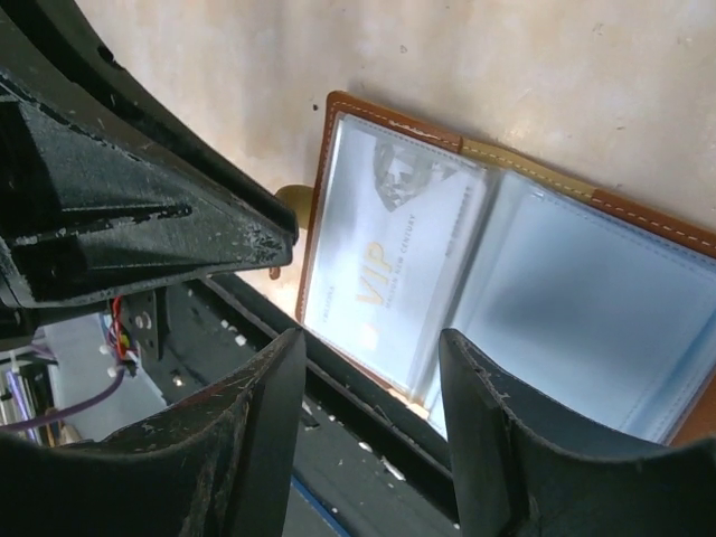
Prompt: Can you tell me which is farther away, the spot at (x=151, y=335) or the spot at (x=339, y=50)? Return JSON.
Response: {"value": "spot at (x=151, y=335)"}

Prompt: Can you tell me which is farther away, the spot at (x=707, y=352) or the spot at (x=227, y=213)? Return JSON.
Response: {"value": "spot at (x=227, y=213)"}

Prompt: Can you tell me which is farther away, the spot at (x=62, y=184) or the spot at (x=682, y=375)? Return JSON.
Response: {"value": "spot at (x=62, y=184)"}

